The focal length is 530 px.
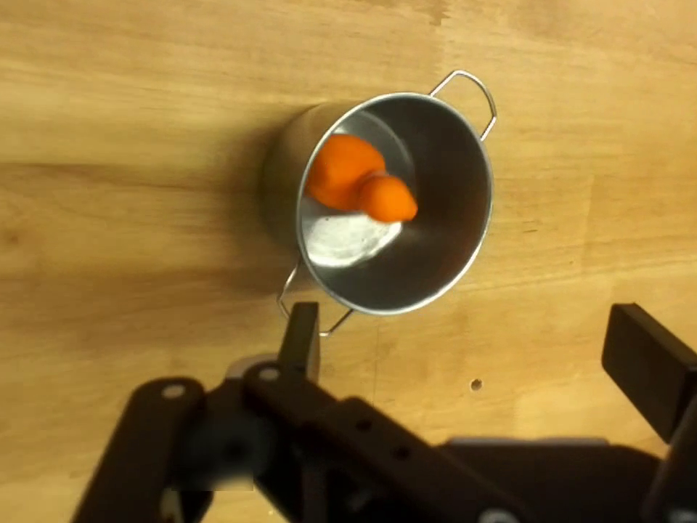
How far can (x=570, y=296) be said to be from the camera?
37.2cm

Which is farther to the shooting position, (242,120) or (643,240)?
(643,240)

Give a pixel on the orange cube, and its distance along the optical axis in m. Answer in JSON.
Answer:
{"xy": [341, 170], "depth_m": 0.233}

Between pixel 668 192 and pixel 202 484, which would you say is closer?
pixel 202 484

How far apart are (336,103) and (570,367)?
0.881ft

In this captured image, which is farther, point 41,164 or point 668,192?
point 668,192

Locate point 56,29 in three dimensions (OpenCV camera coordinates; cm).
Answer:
(-11.7, -9.3, 21.7)

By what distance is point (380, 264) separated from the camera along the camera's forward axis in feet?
0.938

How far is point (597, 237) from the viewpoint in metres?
0.368

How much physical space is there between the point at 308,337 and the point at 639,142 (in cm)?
32.4

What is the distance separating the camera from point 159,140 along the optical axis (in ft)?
0.796

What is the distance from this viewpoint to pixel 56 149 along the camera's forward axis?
0.748 ft

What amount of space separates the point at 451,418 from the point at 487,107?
0.661 feet

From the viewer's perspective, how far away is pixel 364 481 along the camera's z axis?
0.082 metres

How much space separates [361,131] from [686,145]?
25.9 cm

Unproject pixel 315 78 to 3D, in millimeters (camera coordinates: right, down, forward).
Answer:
(-16, -90, 263)

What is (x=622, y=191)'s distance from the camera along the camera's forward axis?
1.200ft

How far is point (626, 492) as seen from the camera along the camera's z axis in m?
0.083
